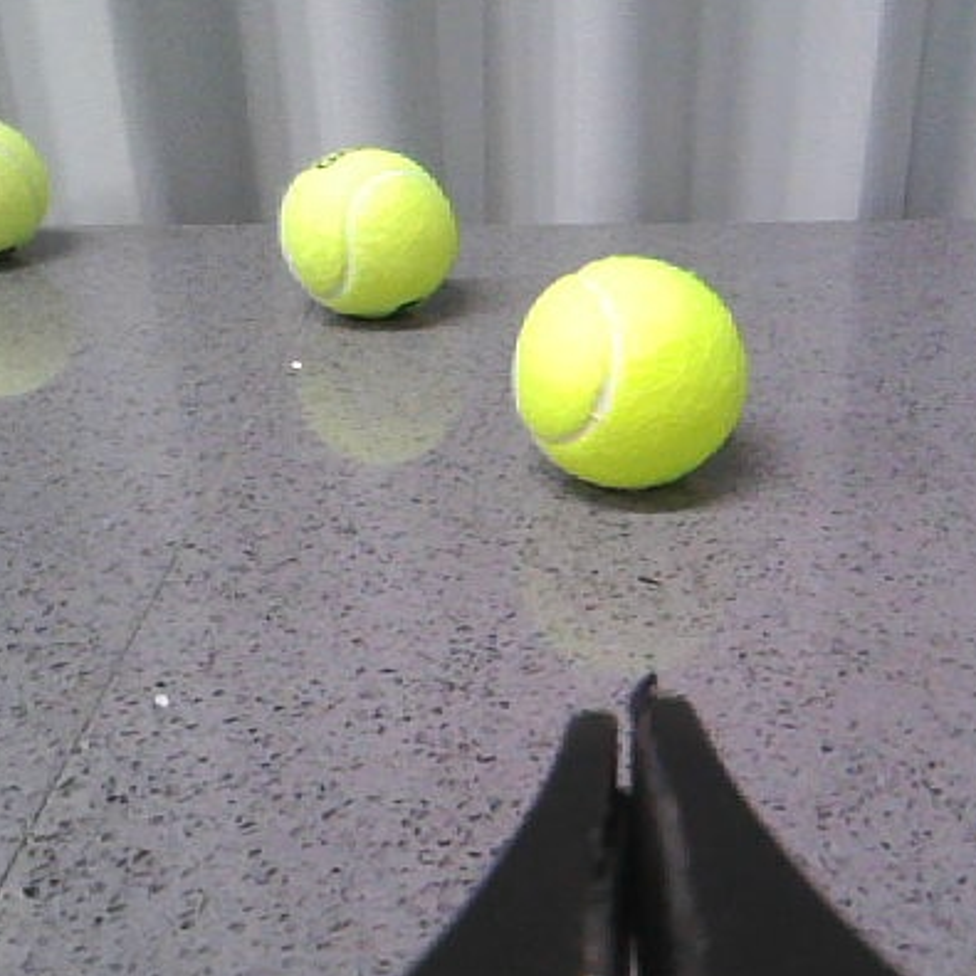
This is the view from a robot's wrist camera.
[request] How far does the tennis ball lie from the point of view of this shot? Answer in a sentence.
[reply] From where the picture was taken, the tennis ball is about 323 mm away.
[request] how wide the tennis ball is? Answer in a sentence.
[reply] The width across the tennis ball works out to 67 mm.
